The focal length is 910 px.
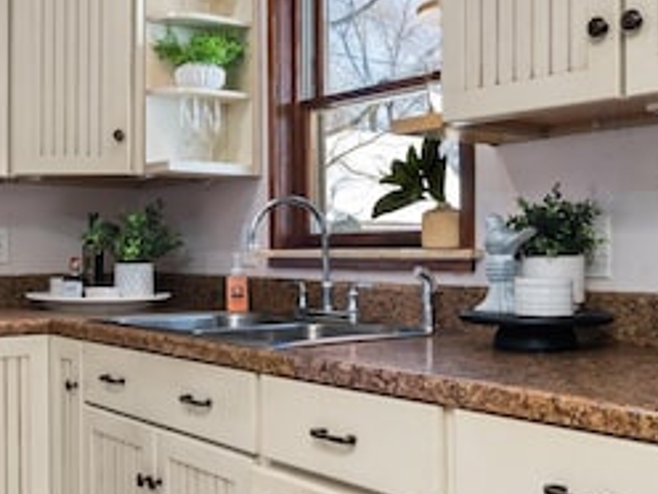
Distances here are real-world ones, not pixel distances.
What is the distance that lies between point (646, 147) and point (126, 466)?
132cm

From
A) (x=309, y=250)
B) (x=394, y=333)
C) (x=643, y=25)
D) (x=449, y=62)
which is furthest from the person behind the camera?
(x=309, y=250)

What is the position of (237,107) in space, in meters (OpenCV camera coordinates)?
(-0.29, -0.44, 2.83)

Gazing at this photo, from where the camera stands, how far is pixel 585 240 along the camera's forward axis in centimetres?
180

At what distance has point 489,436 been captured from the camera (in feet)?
4.12

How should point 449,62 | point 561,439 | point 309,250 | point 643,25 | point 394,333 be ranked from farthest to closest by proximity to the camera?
point 309,250, point 394,333, point 449,62, point 643,25, point 561,439

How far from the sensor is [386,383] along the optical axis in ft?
4.63

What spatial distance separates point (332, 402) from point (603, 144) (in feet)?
2.57

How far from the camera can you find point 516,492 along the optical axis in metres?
1.22

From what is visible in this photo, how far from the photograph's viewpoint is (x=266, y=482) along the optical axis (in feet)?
5.36

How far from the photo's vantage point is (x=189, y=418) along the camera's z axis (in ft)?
6.11

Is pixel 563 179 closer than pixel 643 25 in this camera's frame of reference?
No

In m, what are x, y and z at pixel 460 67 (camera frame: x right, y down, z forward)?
(0.24, -0.33, 1.70)

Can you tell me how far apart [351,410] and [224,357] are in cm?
37

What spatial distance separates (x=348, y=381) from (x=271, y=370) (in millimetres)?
210

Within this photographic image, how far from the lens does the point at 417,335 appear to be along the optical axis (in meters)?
2.00

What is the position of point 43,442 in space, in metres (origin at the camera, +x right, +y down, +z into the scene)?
(-0.78, 0.53, 2.43)

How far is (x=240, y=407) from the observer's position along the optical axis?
1.72 meters

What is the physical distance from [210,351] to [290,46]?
4.19 ft

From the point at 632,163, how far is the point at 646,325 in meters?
0.31

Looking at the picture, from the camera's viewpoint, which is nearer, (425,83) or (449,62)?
(449,62)

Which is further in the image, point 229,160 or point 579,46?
point 229,160

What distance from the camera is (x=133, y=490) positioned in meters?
2.06
